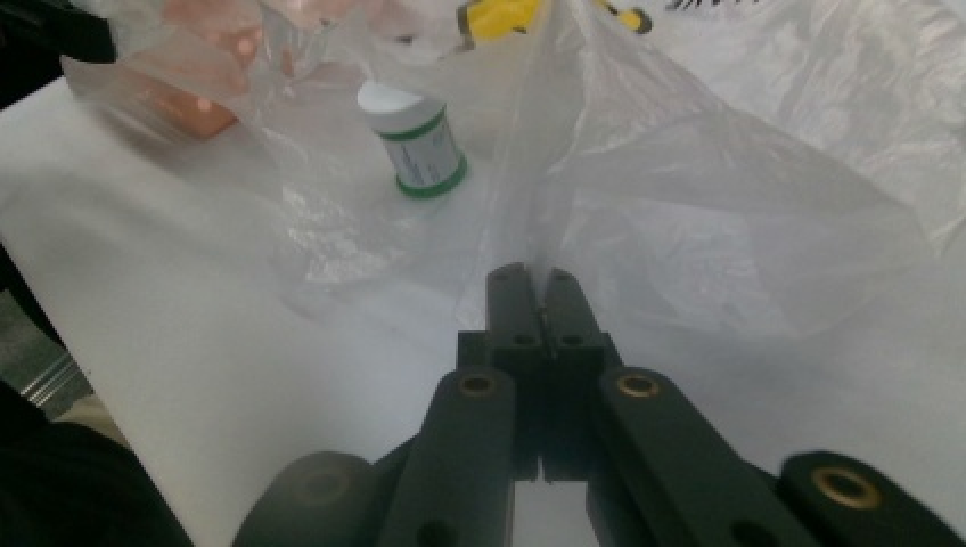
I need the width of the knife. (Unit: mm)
The camera can't see the knife from here.
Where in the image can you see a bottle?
(415,142)
